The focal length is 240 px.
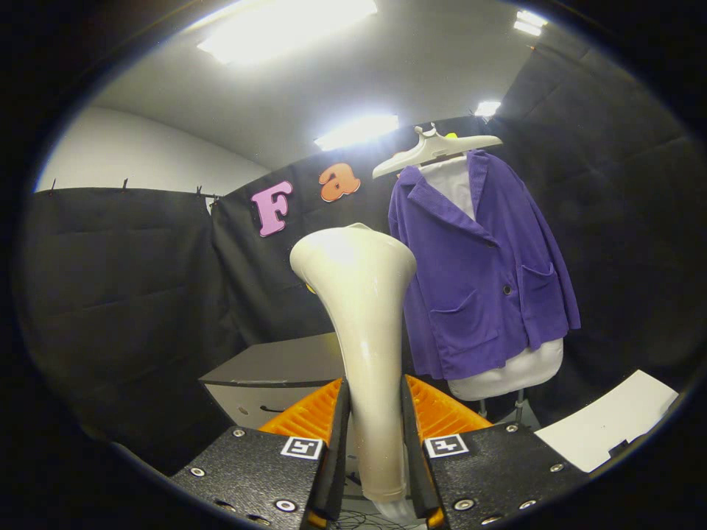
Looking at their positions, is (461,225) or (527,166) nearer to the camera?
(461,225)

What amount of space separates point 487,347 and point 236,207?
4.753 ft

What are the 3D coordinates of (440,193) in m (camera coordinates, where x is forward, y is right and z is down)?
(0.527, 0.203, -0.197)

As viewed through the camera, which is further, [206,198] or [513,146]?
[206,198]

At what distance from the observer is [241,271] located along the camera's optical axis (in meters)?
1.241

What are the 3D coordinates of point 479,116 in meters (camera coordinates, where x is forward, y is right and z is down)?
(1.142, 0.797, -1.150)

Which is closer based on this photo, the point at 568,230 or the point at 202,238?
the point at 568,230

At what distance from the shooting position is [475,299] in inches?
19.69

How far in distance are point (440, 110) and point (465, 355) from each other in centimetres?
335.4

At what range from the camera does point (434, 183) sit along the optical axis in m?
0.542

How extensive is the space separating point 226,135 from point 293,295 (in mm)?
2134

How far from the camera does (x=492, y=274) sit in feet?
1.595

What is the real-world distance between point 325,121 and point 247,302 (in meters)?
2.412

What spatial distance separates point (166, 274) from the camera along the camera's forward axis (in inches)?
37.29

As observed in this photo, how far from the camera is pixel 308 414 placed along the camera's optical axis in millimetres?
93

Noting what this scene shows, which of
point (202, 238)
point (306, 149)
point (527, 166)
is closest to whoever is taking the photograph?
point (527, 166)

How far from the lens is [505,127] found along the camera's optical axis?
3.122 feet

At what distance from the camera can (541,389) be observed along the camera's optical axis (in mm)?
831

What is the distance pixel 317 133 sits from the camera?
255.6 centimetres

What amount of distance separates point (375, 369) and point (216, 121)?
2.584 metres

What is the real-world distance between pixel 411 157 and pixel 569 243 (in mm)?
834

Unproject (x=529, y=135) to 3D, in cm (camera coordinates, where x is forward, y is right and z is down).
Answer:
(77.9, 84.1, -76.1)

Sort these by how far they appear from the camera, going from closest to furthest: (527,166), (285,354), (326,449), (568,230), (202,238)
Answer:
1. (326,449)
2. (285,354)
3. (568,230)
4. (527,166)
5. (202,238)
